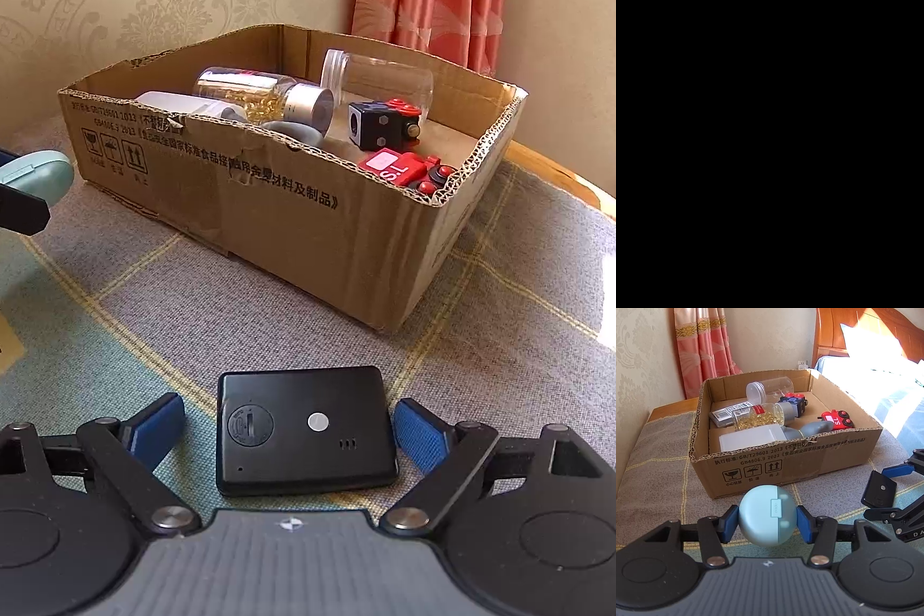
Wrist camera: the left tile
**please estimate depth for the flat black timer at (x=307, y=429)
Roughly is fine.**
Around 136 millimeters

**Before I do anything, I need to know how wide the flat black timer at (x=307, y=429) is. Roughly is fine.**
Around 63 millimeters

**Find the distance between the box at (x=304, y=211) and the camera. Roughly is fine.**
Around 154 millimeters

